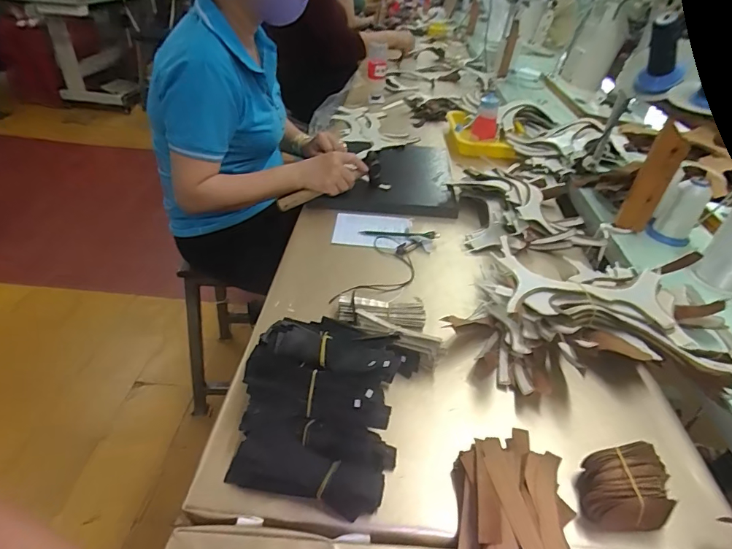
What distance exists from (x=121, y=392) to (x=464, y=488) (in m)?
1.204

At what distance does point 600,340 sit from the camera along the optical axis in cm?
52.9

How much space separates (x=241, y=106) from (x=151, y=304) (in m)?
0.972

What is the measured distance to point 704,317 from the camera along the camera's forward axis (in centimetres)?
54.4

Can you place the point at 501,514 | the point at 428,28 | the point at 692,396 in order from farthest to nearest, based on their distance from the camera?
the point at 428,28 → the point at 692,396 → the point at 501,514

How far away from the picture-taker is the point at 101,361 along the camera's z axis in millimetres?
1330

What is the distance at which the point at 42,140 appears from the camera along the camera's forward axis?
2231 mm

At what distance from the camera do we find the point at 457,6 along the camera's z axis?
8.149 feet

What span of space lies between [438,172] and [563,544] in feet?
2.305

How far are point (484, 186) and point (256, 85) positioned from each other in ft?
1.487

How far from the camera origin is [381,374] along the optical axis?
1.403 ft

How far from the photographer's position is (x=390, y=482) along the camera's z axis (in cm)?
42.1

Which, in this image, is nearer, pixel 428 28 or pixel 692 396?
pixel 692 396

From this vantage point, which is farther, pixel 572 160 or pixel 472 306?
pixel 572 160

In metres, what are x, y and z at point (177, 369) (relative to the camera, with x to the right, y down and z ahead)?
(-0.586, 0.294, 1.326)

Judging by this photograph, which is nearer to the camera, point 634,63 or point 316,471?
point 316,471

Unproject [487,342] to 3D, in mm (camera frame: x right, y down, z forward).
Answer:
(162, 90, 570)

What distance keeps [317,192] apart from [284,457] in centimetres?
49.8

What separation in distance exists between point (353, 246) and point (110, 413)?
972 millimetres

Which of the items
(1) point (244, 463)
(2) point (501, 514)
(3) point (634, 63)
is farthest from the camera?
(3) point (634, 63)

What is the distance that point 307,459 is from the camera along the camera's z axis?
41.1 cm

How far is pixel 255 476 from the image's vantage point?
40.4 cm

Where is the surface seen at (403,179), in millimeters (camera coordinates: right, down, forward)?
(76, -195, 876)
